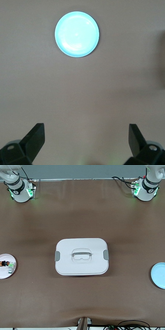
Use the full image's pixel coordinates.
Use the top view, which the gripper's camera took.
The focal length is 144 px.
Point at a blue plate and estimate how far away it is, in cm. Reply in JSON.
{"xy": [76, 34], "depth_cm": 60.8}
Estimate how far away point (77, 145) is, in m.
0.688
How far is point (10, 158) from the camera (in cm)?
9.2
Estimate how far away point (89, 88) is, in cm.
64.5
